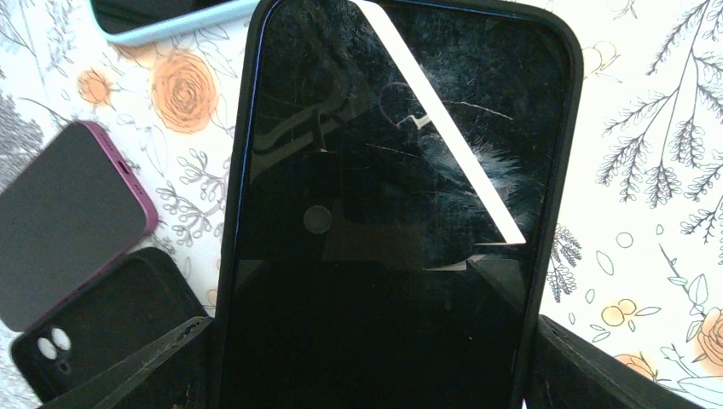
### Please report the distance between the lens and the glossy dark-screened phone seen at column 393, row 214. (Unit: millimetres)
Measured from the camera, the glossy dark-screened phone seen at column 393, row 214 is 79 millimetres away.

### Which one is deeper in the image, the pale blue-cased phone seen at column 163, row 17 or the spot at pixel column 355, row 356?
Measured from the camera, the farther of the spot at pixel column 355, row 356 and the pale blue-cased phone seen at column 163, row 17 is the pale blue-cased phone seen at column 163, row 17.

### Tell me how far into the scene the spot at pixel column 409, row 322 sits, measured from the camera. (Unit: millimetres)
The scene depth at the spot at pixel column 409, row 322 is 81 millimetres.

### I'd like the distance from the camera to the spot at pixel column 563, row 111. (Unit: millimetres)
Seen from the camera, the spot at pixel column 563, row 111 lies at a depth of 78 millimetres.

### the depth at the spot at pixel column 302, row 121 (millimetres)?
The spot at pixel column 302, row 121 has a depth from the camera of 79 millimetres.

### please estimate depth for the spot at pixel column 332, row 96
(Unit: millimetres)
The distance between the camera and the spot at pixel column 332, row 96 comes out to 78 millimetres.

### How much distance lies between the glossy dark-screened phone seen at column 393, row 214 and the pale blue-cased phone seen at column 163, row 17, point to point (millimetres)?
The distance of the glossy dark-screened phone seen at column 393, row 214 from the pale blue-cased phone seen at column 163, row 17 is about 154 millimetres.

### How far is the spot at pixel column 496, row 261 from where the picture was taken (millimetres)?
The spot at pixel column 496, row 261 has a depth from the camera of 80 millimetres.

